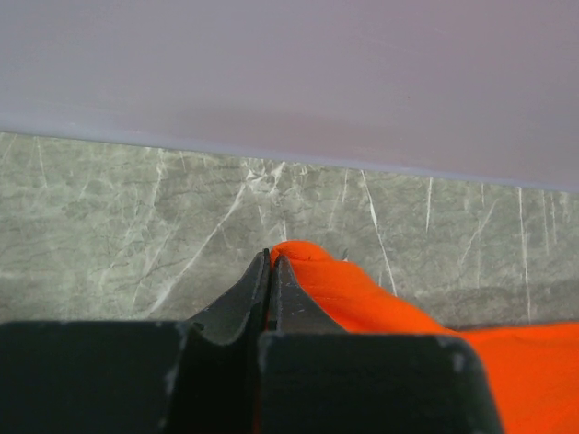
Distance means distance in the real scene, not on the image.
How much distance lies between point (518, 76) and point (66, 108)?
0.320m

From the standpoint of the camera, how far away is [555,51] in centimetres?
23.2

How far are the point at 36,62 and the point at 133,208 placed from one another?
0.108 meters

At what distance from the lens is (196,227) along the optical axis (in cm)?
28.3

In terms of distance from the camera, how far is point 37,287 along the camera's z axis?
0.231m

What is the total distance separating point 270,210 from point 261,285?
0.207 metres

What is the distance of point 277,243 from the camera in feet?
1.004

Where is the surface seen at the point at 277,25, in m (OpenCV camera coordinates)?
(-0.006, -0.104, 0.195)

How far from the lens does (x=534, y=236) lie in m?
0.442

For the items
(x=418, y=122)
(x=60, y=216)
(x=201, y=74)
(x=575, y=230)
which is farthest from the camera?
(x=575, y=230)

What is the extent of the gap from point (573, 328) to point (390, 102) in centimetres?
37.1

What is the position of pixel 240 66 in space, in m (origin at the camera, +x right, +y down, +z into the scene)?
(-0.030, -0.094, 0.224)

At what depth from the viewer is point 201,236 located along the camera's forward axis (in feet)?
0.927

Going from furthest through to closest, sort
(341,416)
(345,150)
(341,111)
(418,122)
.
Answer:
1. (345,150)
2. (418,122)
3. (341,111)
4. (341,416)

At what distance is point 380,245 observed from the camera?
0.347m

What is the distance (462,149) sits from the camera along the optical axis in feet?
1.183

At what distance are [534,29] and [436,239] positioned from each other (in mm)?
214

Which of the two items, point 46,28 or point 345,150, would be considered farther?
point 345,150

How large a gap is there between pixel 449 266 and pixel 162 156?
0.982ft

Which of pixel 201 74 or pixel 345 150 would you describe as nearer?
pixel 201 74

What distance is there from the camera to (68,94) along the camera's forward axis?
23.6 centimetres

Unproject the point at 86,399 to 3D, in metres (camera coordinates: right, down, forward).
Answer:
(-0.017, 0.015, 0.030)

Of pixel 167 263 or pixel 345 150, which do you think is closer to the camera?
pixel 167 263
